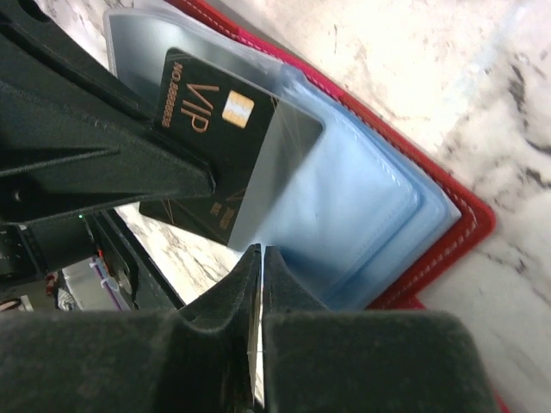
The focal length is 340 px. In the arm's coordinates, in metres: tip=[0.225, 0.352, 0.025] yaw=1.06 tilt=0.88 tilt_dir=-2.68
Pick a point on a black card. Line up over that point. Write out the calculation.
Black card: at (211, 111)
Spot straight below the gripper: (283, 243)
Offset right in the picture ≈ -0.003 m
Offset up in the picture ≈ 0.063 m
Picture right, in the arm's axes = (cos(yaw), sin(yaw)) = (cos(1.06), sin(1.06)) = (0.489, 0.872)
Picture up, in the arm's axes = (-sin(yaw), cos(yaw)) = (-0.872, 0.489)
Move = offset right · picture right + offset up · picture up = -0.003 · (0.489, 0.872) + 0.063 · (-0.872, 0.489) = (-0.056, 0.028) m
Goal = tip + move = (0.225, 0.352) + (-0.056, 0.028) = (0.169, 0.380) m
Length of the move = √((-0.056)² + 0.028²) = 0.063 m
Lined up already (within 0.02 m)? 0.063 ≥ 0.02, so no
